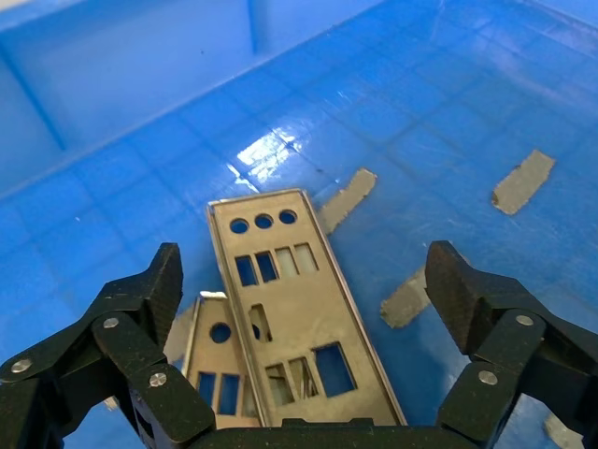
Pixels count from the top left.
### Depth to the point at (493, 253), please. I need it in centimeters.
18 cm

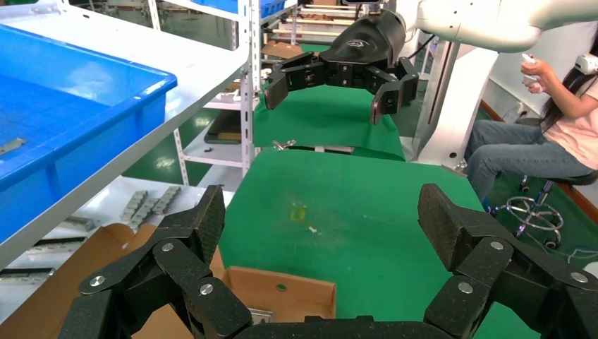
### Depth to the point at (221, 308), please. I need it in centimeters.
8 cm

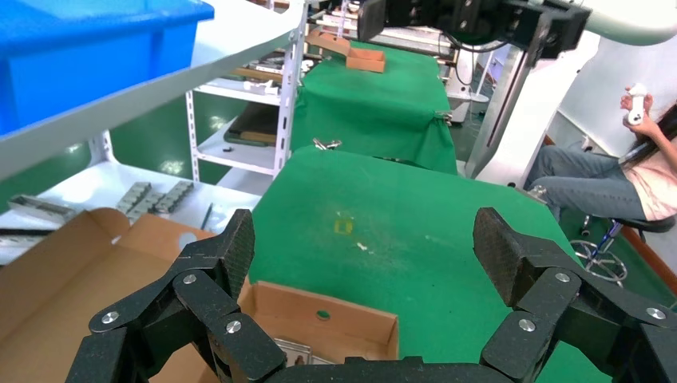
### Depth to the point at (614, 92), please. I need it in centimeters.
263 cm

